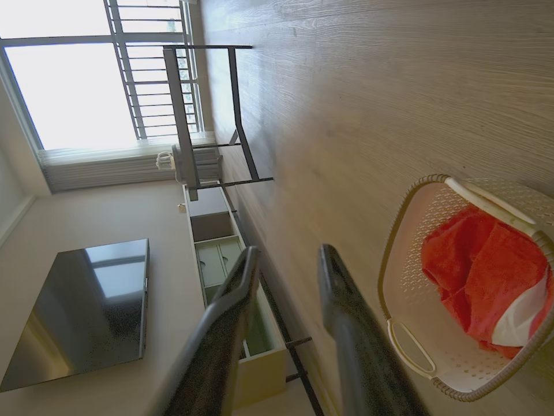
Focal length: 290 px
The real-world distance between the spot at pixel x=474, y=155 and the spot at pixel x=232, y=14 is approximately 2.01 meters.
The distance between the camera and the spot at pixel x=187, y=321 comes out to 1.84 meters.
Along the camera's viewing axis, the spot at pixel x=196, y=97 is 3.40 meters out.
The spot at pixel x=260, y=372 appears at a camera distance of 1.33 meters.
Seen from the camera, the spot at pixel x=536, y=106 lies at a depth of 0.36 meters.
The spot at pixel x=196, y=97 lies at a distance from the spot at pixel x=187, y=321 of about 2.59 meters.
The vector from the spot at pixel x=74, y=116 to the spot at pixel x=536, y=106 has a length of 3.96 meters.
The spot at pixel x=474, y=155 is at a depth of 0.46 meters.
